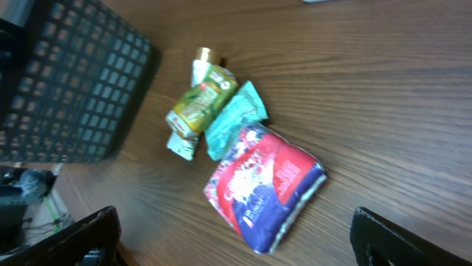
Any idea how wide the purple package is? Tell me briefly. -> Maybe 12.2 cm.
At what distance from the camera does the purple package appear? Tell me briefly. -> Estimated at 29.4 cm.
